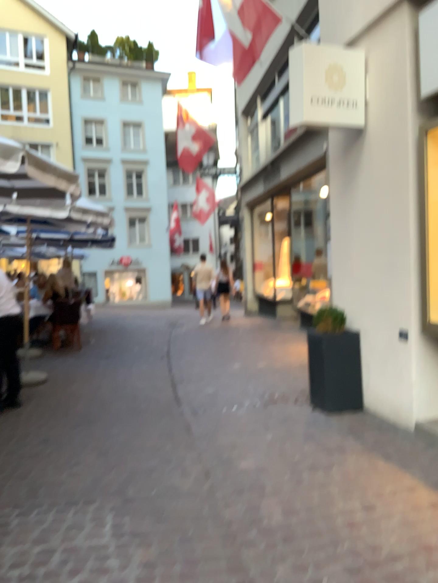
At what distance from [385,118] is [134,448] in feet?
10.2

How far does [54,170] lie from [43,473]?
1940 millimetres

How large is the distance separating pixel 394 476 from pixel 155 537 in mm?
1469

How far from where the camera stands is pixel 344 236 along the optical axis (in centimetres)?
454

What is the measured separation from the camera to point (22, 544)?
2.37 meters

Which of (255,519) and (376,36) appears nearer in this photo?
(255,519)

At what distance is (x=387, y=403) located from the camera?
394cm

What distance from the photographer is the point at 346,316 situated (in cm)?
466

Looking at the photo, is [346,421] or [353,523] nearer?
[353,523]

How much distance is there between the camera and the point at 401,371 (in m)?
3.72

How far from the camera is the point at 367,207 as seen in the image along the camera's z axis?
4.11m

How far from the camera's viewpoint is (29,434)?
3908 millimetres

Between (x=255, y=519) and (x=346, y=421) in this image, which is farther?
(x=346, y=421)

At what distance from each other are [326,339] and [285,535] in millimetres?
2125

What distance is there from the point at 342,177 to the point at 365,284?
3.38 feet

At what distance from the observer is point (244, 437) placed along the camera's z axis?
3764 mm

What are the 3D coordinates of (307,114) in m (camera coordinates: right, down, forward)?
(0.70, -1.34, 3.84)

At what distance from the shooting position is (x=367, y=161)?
4.05 meters

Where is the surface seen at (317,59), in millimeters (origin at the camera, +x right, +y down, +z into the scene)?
(766, -1749, 3803)

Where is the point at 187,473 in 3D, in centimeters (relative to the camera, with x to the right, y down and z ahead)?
(-20, 121, 316)

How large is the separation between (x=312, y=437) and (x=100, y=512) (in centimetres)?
168
